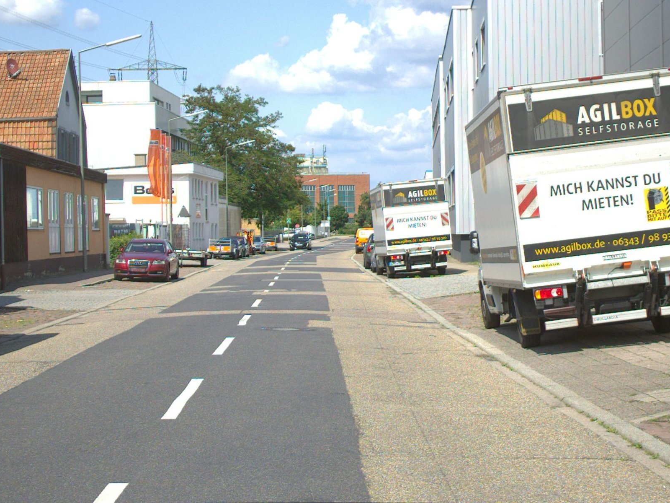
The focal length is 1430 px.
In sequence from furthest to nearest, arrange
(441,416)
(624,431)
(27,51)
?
1. (27,51)
2. (441,416)
3. (624,431)

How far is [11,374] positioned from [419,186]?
3325cm

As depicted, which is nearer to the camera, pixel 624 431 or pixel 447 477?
pixel 447 477

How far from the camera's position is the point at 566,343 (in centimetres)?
1912

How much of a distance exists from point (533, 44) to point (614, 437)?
40.2 metres

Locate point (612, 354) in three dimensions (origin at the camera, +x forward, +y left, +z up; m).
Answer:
(17.23, -3.33, -1.22)

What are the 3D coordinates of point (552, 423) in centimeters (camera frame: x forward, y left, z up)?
(1183, -179, -141)

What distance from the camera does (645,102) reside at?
1733 cm

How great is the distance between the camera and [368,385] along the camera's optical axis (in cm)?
1451

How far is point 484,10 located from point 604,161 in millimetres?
46137

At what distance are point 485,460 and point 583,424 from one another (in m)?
2.27

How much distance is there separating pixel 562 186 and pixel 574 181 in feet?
0.51

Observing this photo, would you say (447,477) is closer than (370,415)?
Yes

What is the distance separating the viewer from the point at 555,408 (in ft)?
42.9

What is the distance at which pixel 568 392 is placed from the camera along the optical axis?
14.0 metres

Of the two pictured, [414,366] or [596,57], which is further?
[596,57]

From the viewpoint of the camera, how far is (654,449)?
10.3 metres

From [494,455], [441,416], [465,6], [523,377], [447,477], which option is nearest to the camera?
[447,477]

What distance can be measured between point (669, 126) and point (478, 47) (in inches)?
1802

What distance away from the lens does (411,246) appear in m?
48.5

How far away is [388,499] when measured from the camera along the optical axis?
8.27m

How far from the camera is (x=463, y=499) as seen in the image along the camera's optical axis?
822cm

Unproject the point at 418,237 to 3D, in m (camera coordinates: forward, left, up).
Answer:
(48.67, -2.85, 0.48)
